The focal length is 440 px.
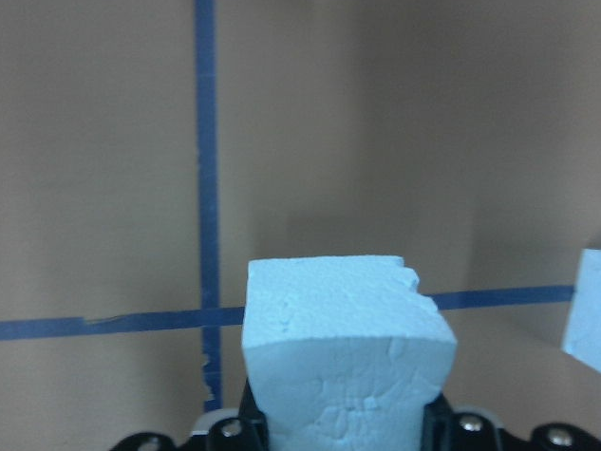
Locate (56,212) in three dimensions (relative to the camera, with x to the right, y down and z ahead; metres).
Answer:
(-0.120, -0.007, 0.217)

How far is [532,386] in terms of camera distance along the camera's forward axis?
258 mm

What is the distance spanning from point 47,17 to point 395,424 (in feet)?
0.734

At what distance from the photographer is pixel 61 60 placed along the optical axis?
207mm

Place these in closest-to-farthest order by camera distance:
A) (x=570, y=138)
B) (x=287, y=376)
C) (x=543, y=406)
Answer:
(x=287, y=376), (x=570, y=138), (x=543, y=406)

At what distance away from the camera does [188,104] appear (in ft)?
0.709

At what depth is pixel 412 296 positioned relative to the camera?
0.141m

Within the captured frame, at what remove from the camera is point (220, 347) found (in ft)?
0.770

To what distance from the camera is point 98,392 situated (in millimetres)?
232

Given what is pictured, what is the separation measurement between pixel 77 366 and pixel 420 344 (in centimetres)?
19.0

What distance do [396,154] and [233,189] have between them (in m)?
0.087

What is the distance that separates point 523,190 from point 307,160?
12.0cm

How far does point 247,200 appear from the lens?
22.6cm

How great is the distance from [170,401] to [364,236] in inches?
5.36

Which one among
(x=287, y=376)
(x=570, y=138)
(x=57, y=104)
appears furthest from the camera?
(x=570, y=138)

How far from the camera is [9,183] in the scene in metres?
0.213

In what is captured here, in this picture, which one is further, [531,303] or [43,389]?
[531,303]

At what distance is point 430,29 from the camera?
223mm

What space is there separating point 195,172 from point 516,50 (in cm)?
17.8

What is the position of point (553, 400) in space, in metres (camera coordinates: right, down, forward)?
(0.151, 0.104, 0.261)

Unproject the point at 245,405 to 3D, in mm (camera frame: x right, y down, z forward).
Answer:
(-15, 49, 119)

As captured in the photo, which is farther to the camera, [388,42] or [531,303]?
[531,303]
